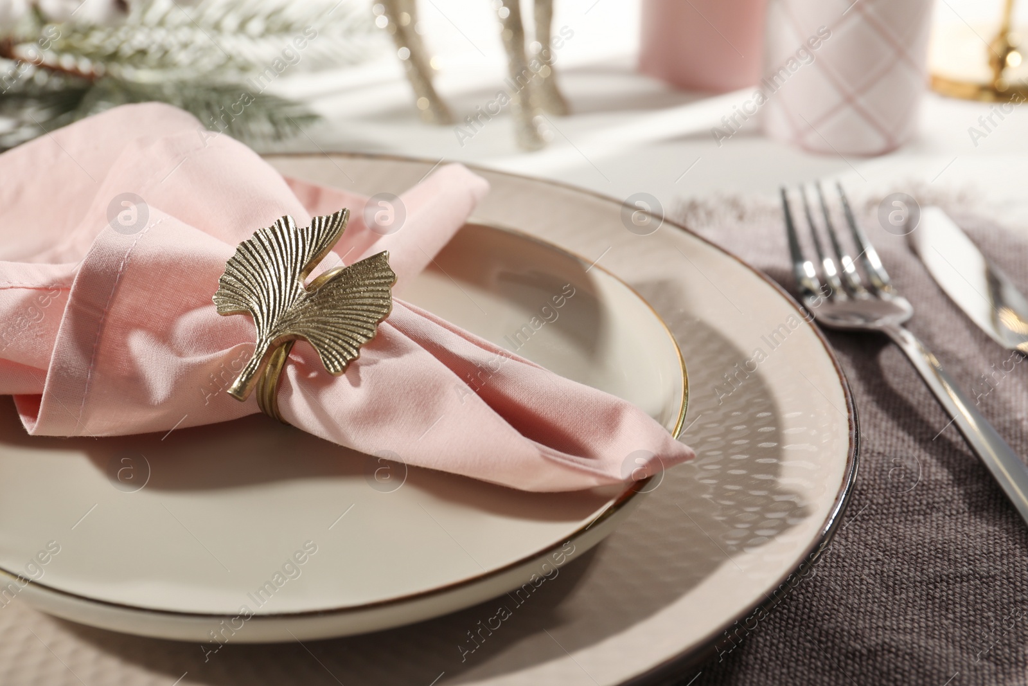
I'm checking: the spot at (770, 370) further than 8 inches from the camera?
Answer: yep
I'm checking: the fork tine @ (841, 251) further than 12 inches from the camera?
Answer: yep
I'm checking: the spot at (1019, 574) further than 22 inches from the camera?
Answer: nope
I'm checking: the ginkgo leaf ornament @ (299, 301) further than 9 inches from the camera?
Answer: yep
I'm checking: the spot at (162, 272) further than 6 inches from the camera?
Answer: yep
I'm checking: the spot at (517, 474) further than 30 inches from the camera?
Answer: nope
